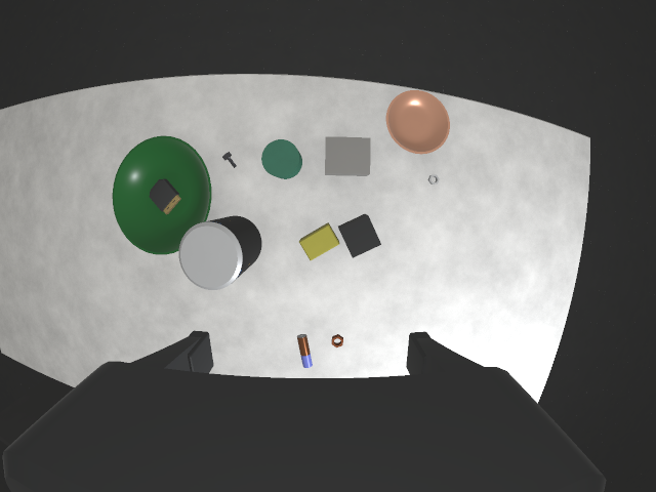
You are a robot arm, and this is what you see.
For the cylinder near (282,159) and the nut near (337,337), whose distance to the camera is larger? nut
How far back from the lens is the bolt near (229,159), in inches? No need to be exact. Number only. 16
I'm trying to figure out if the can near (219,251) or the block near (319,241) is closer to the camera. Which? can
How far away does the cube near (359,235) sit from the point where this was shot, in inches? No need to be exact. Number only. 15
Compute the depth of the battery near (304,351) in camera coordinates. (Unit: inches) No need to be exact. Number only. 17
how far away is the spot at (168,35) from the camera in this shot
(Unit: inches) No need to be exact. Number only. 37
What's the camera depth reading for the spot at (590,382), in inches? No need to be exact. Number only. 46
